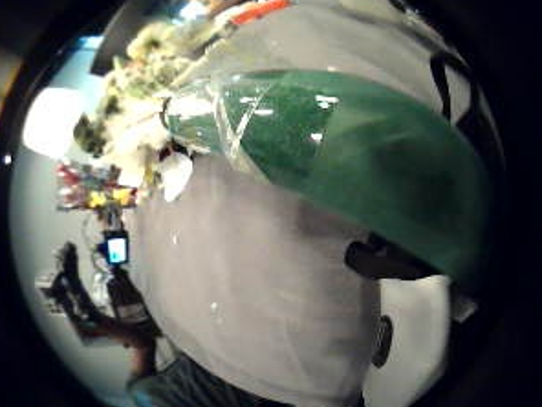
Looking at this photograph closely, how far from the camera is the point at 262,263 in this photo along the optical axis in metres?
0.097

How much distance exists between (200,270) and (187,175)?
0.117m

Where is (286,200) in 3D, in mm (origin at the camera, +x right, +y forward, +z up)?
(11, 97, 2)

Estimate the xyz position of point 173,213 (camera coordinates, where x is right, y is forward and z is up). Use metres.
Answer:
(-0.136, 0.169, -0.013)

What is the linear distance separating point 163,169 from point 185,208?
0.064 m

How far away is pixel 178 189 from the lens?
0.536 ft

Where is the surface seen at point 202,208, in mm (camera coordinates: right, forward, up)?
(-73, 140, -5)

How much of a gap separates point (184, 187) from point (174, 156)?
0.142 feet

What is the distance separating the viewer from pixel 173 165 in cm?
15.5

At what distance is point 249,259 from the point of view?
10.2 cm

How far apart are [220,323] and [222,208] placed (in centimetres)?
11.4

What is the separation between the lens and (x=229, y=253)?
0.367 feet

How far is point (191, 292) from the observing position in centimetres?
12.8

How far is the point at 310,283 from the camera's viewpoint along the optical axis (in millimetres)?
79

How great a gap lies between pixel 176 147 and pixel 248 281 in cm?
18.8

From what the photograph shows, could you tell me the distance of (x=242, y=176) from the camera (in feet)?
0.396

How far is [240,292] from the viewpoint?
10.0cm
